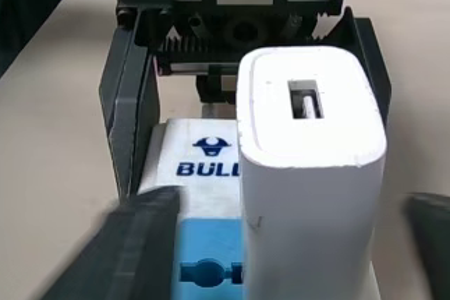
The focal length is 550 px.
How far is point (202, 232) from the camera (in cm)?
12.5
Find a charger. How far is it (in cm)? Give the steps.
Location: (309, 193)
Opposite edges: (242, 201), (378, 195)
Span in pixels = √((378 - 242)² + (201 - 195)²) = 136 px
Physical span ≈ 2.2 cm
Depth = focal length × physical span / span in pixels = 550 × 2.2 / 136 = 8.9 cm
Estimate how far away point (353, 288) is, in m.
0.10
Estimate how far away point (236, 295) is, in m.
0.11
